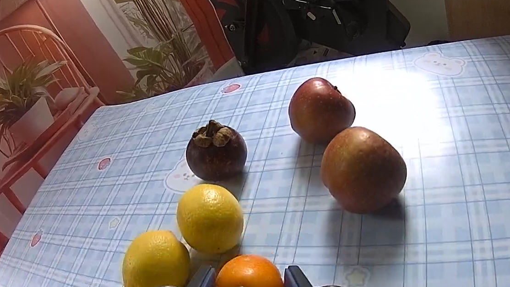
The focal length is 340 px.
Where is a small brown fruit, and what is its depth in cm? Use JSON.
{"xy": [362, 169], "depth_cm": 23.5}
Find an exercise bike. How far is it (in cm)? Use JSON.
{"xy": [268, 8], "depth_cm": 107.5}
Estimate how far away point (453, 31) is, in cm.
44.8
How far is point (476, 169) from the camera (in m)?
0.244
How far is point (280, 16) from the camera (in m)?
1.078
